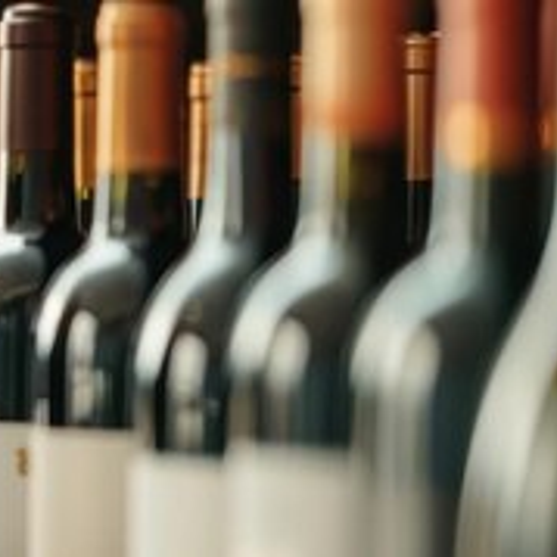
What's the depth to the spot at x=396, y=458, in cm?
163.6 centimetres.

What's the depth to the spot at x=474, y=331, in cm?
161.2 centimetres.

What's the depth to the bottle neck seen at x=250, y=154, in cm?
177.4 centimetres.

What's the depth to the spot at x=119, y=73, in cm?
182.4 centimetres.

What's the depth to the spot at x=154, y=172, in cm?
185.7 centimetres.

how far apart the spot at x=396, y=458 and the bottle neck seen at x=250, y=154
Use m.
0.193 metres.

